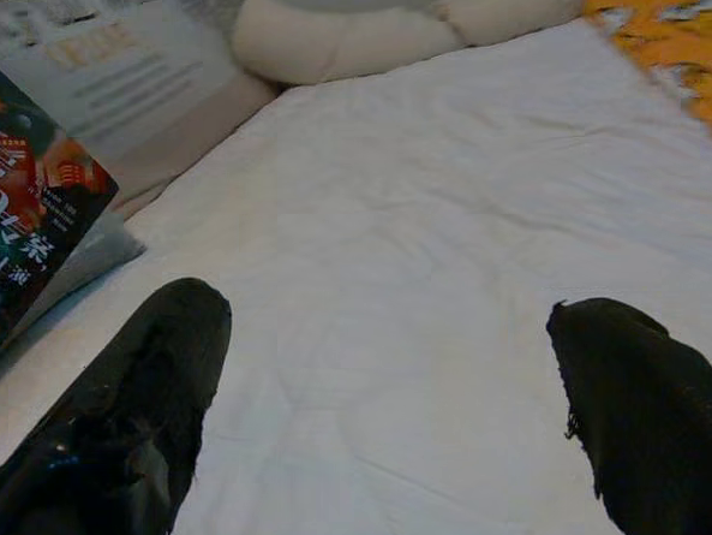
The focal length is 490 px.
whats closer to the camera pixel x=94, y=299 or pixel x=167, y=529 pixel x=167, y=529
So how far away from us is pixel x=435, y=159 in this picture (inches)? Just the number. 24.5
Which is at less depth: pixel x=339, y=367 or pixel x=428, y=191? pixel x=339, y=367
